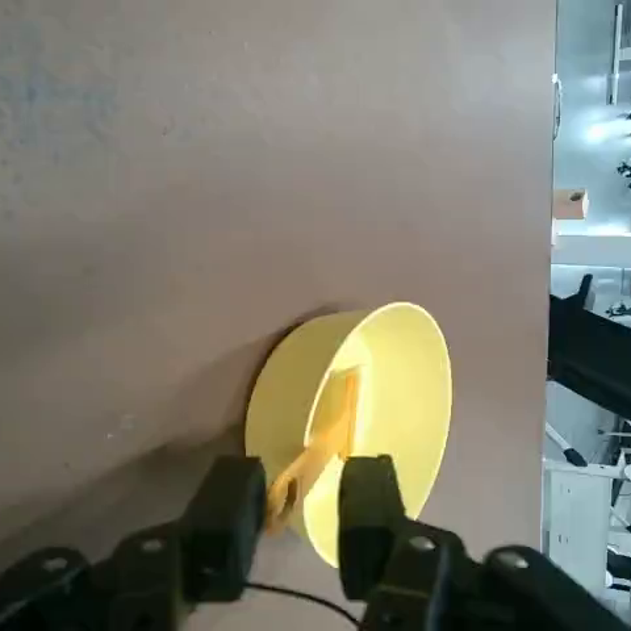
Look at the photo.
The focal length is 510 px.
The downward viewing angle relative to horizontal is 40°.
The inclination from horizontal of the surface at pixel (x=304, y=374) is 75°.
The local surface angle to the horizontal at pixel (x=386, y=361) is 69°.
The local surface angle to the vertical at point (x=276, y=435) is 14°.
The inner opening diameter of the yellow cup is 4 inches.
